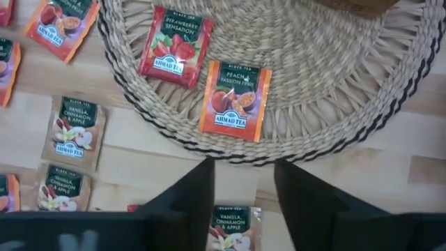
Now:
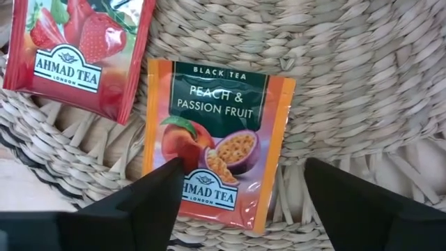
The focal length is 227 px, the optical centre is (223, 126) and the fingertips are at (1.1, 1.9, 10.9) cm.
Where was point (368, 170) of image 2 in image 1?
[301, 112]
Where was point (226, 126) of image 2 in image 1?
[242, 89]
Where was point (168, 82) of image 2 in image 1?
[217, 71]
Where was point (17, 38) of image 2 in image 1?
[146, 52]
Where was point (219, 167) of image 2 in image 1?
[238, 108]
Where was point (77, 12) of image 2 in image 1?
[176, 42]
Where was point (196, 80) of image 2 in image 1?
[229, 70]
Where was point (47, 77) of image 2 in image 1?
[159, 68]
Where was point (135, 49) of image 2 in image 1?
[199, 57]
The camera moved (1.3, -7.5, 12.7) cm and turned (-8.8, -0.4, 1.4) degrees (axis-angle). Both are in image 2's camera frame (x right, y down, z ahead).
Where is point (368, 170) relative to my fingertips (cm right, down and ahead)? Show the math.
Match in image 1: (301, 112)
Lens distortion: small
Corrected for the turn = (301, 112) rotated by (8.8, 0.4, -1.4) degrees = (304, 74)
Shift in y = 74 - 170 = -96 px
Pixels from centre = 74 - 126 = -52 px
Depth = (focal length · move down - pixels from centre · move ahead) / shift = (227 · (-7.5) - (-52) · 12.7) / (-96) = (-1702.5 - (-660.4)) / (-96) = -1042.1 / (-96) = 10.9 cm
Right of the camera = (x - centre x) · depth / focal length = (368 - 223) · 10.9 / 227 = 7.0 cm
Down from the camera = (y - centre y) · depth / focal length = (170 - 126) · 10.9 / 227 = 2.1 cm
From the fingertips = (right, down, depth) - fingertips = (7.0, 2.1, 10.9) - (1.1, 1.9, 10.9) = (5.9, 0.2, 0.0) cm
Between the fingers? no
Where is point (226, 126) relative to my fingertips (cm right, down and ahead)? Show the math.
Match in image 1: (242, 89)
Lens distortion: small
Corrected for the turn = (242, 89) rotated by (8.8, 0.4, -1.4) degrees = (243, 51)
Shift in y = 51 - 126 = -75 px
Pixels from centre = 51 - 126 = -75 px
Depth = (focal length · move down - pixels from centre · move ahead) / shift = (227 · (-7.5) - (-75) · 12.7) / (-75) = (-1702.5 - (-952.5)) / (-75) = -750 / (-75) = 10.0 cm
Right of the camera = (x - centre x) · depth / focal length = (226 - 223) · 10.0 / 227 = 0.1 cm
Down from the camera = (y - centre y) · depth / focal length = (126 - 126) · 10.0 / 227 = 0.0 cm
From the fingertips = (right, down, depth) - fingertips = (0.1, 0.0, 10.0) - (1.1, 1.9, 10.9) = (-1.0, -1.9, -0.9) cm
Between the fingers? no
